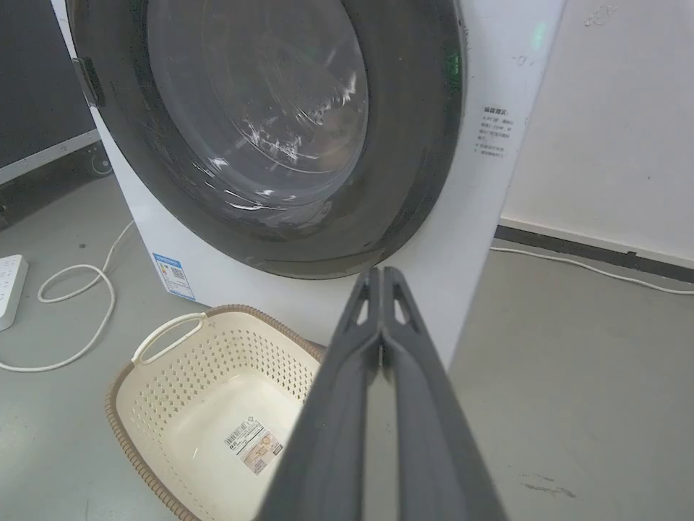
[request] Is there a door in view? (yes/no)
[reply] Yes
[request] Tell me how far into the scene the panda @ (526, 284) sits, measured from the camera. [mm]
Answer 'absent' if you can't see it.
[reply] absent
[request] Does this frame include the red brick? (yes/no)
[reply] No
